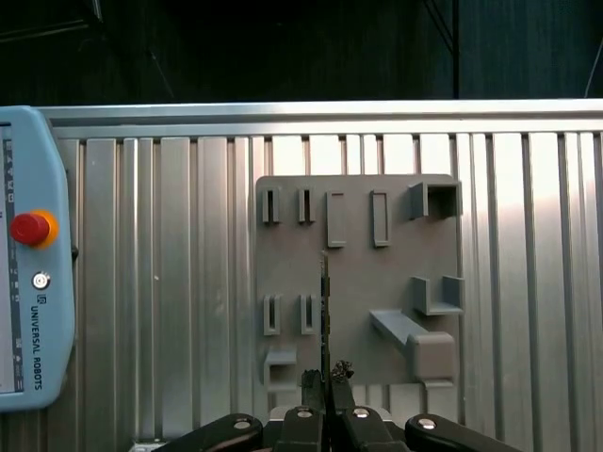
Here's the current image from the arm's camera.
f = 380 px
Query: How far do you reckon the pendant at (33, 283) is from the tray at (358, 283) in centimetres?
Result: About 31.6 centimeters, straight-line.
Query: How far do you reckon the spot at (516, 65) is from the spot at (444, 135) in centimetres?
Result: About 113.9 centimeters, straight-line.
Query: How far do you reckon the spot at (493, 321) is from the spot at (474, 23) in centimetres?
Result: About 125.5 centimeters, straight-line.
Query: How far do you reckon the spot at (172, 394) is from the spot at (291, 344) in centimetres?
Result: About 13.4 centimeters, straight-line.
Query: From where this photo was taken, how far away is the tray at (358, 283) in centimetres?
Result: 38.5 centimeters.
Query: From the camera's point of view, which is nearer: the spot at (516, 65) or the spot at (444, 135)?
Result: Pretty sure it's the spot at (444, 135).
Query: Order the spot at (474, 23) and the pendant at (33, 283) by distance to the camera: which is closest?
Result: I'd say the pendant at (33, 283).
